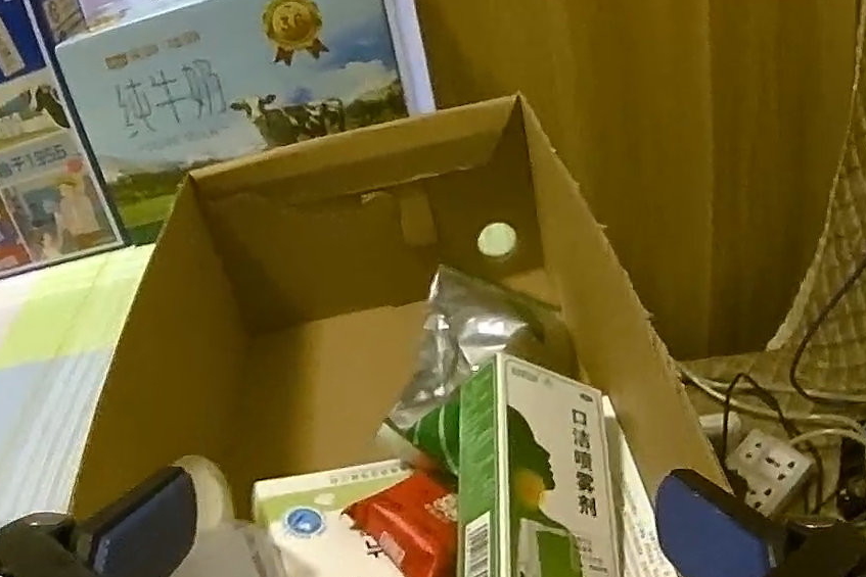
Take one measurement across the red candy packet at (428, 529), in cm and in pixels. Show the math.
Real span ≈ 3.4 cm
Opposite edges: (392, 561), (456, 506)
Apparent span = √((456 − 392)² + (561 − 506)²) = 84 px
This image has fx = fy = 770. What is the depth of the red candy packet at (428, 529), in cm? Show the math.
Depth = focal length × real span ÷ apparent span = 770 × 3.4 ÷ 84 = 31.2 cm
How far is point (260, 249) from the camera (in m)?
0.485
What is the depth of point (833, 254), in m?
0.760
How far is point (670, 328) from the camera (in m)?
0.974
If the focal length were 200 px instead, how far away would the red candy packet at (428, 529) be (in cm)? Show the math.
Depth = focal length × real span ÷ apparent span = 200 × 3.4 ÷ 84 = 8.1 cm
